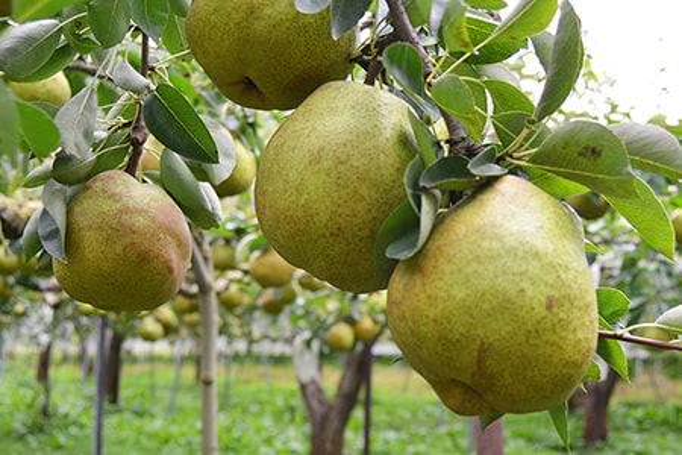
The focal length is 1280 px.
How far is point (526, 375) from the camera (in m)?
0.588
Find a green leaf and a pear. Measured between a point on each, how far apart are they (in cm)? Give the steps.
Green leaf: pixel (588, 158), depth ≈ 61.2 cm
Pear: pixel (499, 304), depth ≈ 58.2 cm
Offset in the image plane ≈ 8.2 cm
Depth offset = 61.2 − 58.2 = 3.0 cm
Straight-line distance = √(offset in the image plane² + depth offset²) = √(8.2² + 3.0²) = 8.7 cm
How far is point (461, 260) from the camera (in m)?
0.595
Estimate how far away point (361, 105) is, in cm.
65.4
